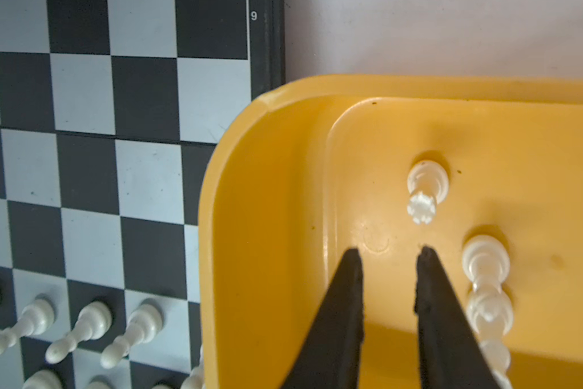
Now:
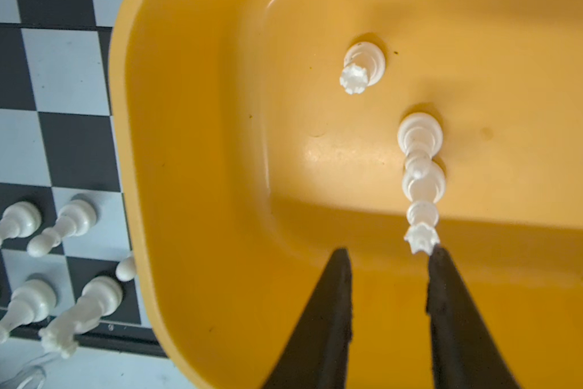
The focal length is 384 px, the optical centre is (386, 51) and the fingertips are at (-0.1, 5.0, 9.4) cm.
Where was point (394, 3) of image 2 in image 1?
[458, 123]
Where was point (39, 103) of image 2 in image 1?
[122, 208]
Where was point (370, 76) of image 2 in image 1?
[435, 200]
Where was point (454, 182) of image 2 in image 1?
[523, 313]
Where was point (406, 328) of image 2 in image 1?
out of view
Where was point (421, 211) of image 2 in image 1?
[491, 349]
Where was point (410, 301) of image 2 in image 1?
out of view
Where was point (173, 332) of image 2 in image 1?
out of view
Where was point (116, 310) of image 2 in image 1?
out of view
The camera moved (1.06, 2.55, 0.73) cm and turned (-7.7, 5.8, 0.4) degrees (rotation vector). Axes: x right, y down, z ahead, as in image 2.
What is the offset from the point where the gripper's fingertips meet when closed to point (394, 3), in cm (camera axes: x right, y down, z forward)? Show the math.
Match in image 1: (458, 123)
Lens distortion: small, but non-square pixels can throw off triangulation
Depth ≈ 16.2 cm
Right of the camera = (x − centre x) × depth ÷ focal length = (394 − 386) × 16.2 ÷ 384 = 0.3 cm
Down from the camera = (y − centre y) × depth ÷ focal length = (3 − 51) × 16.2 ÷ 384 = -2.0 cm
Offset = (right, down, depth) − fingertips = (0.3, -2.0, 16.2) − (-0.1, 5.0, 9.4) = (0.4, -7.0, 6.8) cm
Would closing now pinch that exact spot? no
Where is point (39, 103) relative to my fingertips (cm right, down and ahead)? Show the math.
Match in image 1: (122, 208)
Lens distortion: small, but non-square pixels can throw off triangulation
Depth ≈ 17.2 cm
Right of the camera = (x − centre x) × depth ÷ focal length = (39 − 386) × 17.2 ÷ 384 = -15.5 cm
Down from the camera = (y − centre y) × depth ÷ focal length = (103 − 51) × 17.2 ÷ 384 = 2.3 cm
Offset = (right, down, depth) − fingertips = (-15.5, 2.3, 17.2) − (-0.1, 5.0, 9.4) = (-15.4, -2.7, 7.8) cm
Would closing now pinch that exact spot? no
